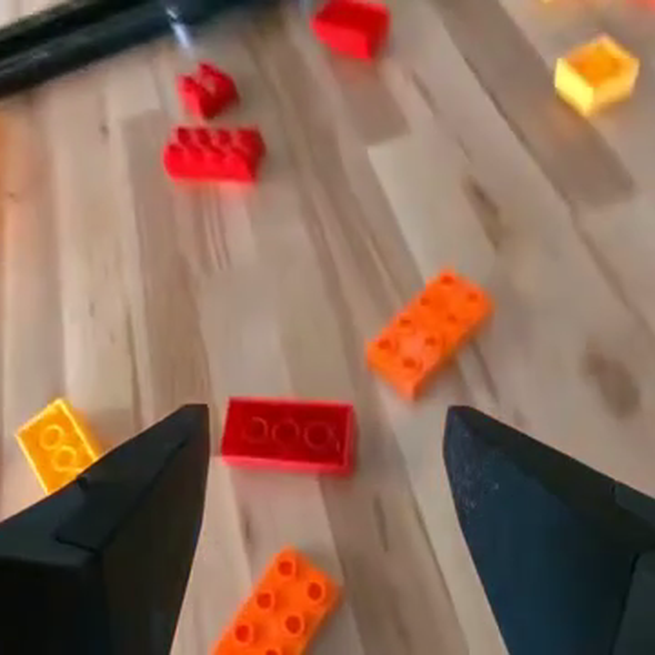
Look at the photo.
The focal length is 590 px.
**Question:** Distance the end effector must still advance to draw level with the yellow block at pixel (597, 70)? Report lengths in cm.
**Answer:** Approx. 28.9 cm

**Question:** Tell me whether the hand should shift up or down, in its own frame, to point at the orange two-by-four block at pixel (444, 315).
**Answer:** Down

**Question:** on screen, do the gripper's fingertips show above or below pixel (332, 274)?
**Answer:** Below

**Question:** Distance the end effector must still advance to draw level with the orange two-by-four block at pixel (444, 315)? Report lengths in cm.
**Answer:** Approx. 18.6 cm

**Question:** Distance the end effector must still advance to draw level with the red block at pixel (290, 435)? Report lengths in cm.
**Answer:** Approx. 15.8 cm

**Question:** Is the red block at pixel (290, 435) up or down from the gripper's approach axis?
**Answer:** Down

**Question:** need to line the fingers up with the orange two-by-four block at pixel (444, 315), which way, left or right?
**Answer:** Right

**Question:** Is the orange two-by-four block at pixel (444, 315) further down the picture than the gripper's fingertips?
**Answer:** No

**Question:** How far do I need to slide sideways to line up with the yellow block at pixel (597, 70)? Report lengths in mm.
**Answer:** Right: 178 mm

